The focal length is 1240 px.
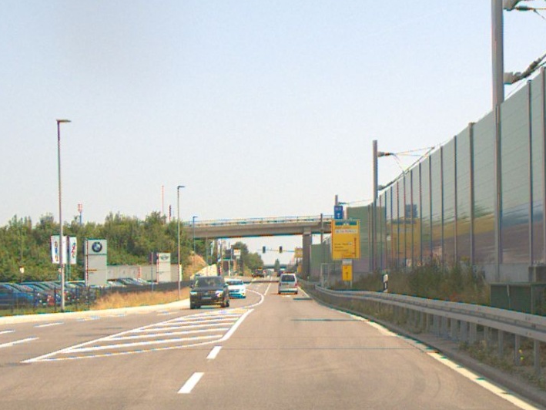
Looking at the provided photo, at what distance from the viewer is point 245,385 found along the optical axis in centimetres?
1568

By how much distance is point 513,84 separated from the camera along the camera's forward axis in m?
37.7

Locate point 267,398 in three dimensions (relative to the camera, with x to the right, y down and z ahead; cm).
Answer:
(-6, 208, 1392)

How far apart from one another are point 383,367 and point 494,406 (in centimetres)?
566

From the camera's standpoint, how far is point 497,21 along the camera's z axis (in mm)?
37573

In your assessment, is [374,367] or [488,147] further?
[488,147]

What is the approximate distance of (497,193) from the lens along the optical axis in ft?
122

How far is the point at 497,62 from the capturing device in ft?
123

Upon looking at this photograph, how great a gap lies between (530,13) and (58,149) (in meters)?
24.8

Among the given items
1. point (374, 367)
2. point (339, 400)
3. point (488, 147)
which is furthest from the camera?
point (488, 147)

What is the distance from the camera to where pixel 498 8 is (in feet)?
123

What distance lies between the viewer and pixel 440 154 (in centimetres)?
4989

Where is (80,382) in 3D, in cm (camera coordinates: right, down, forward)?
(-254, 224, 1645)

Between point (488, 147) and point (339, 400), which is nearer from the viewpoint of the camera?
point (339, 400)

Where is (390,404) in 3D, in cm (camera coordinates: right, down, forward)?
(126, 206, 1336)

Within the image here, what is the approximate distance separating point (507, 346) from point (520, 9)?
18914mm

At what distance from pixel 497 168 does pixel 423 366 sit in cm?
1919

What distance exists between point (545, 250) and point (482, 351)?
9.76 m

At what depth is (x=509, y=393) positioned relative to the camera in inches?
583

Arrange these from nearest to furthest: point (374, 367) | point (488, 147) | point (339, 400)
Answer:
point (339, 400) < point (374, 367) < point (488, 147)

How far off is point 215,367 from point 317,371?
167cm

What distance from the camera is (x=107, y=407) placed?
13229mm
